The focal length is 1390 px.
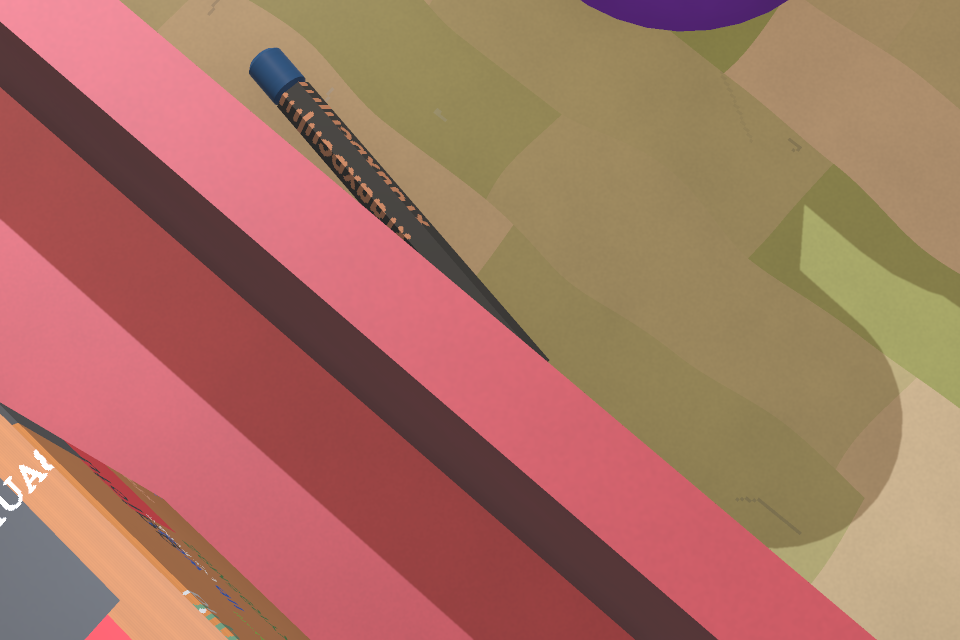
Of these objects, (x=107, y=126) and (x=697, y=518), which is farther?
(x=107, y=126)

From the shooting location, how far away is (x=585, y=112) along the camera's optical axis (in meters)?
0.290

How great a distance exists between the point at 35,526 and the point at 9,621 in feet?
0.045

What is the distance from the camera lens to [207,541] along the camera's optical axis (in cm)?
26.4

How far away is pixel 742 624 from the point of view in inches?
5.95

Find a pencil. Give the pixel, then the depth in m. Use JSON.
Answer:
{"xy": [368, 177], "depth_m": 0.279}

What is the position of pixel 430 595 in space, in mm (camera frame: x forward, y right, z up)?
(267, -10, -53)

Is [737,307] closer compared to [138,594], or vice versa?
[138,594]

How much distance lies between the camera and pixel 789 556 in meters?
0.271

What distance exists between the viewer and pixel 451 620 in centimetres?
26.6

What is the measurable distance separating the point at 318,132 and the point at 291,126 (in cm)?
1.1

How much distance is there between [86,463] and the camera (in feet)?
0.749

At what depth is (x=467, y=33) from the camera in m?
0.293

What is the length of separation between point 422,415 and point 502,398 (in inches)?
1.49

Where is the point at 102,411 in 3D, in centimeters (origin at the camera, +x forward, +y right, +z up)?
(27.4, -7.5, -1.8)

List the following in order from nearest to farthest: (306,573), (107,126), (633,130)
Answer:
1. (107,126)
2. (306,573)
3. (633,130)

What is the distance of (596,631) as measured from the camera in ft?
0.870
